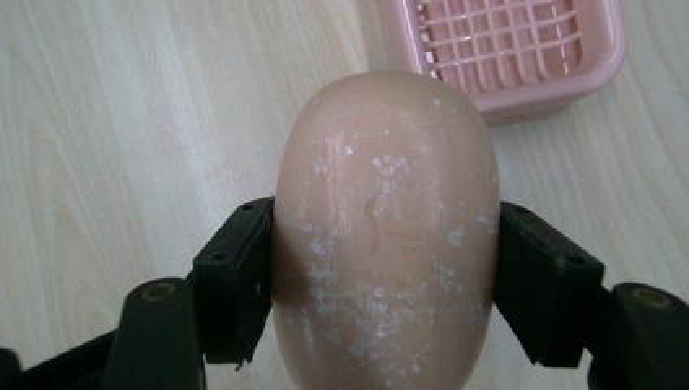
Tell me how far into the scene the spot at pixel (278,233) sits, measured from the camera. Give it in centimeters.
7.9
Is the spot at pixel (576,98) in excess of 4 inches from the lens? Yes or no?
Yes.
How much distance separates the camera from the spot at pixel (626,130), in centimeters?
16.4
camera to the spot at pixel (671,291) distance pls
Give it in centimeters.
16.1
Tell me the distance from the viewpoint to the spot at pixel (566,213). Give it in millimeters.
164
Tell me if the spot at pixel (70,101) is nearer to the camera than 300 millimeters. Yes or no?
Yes.
